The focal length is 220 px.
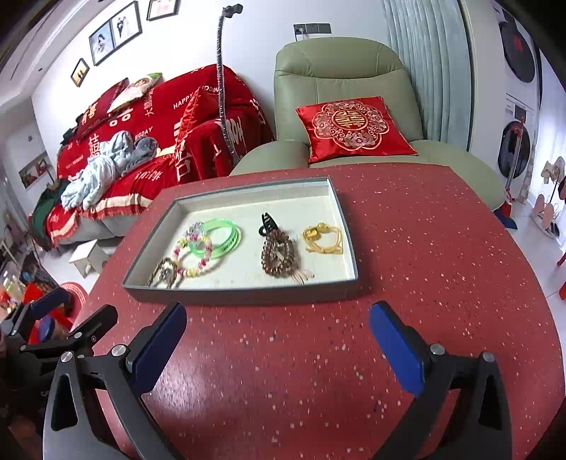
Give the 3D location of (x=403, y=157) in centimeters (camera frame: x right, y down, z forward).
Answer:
(43.9, -29.0, 62.4)

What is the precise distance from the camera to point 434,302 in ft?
0.61

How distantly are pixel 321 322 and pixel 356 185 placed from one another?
10.79 inches

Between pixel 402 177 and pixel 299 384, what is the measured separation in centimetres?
41.1

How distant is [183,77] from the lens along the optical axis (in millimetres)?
1075

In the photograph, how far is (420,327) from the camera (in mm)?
172

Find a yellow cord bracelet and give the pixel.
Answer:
(324,235)

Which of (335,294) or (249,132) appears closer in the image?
(335,294)

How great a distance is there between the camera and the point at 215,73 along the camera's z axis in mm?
1056

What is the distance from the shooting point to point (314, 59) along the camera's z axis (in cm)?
80.4

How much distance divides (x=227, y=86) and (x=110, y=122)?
42.74 inches

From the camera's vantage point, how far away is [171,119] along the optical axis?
47.32 inches

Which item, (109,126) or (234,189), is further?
(109,126)

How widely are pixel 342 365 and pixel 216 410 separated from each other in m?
0.12

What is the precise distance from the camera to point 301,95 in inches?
35.10

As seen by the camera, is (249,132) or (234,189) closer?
(234,189)

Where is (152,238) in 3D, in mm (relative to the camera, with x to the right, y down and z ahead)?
(-201, -5, 313)

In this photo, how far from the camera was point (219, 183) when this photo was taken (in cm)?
48.0

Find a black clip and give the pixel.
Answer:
(268, 223)
